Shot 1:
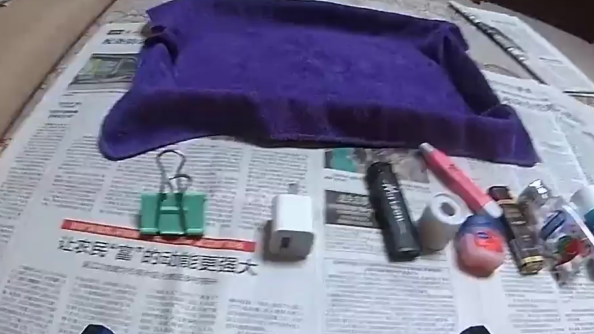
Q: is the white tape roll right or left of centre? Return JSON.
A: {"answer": "right"}
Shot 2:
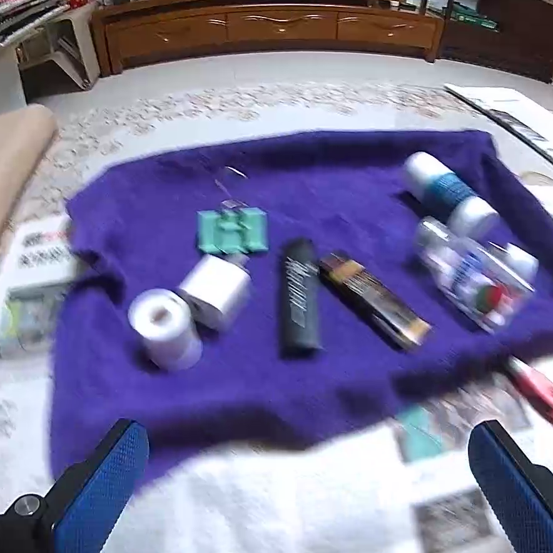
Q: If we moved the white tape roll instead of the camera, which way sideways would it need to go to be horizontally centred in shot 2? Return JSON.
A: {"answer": "right"}
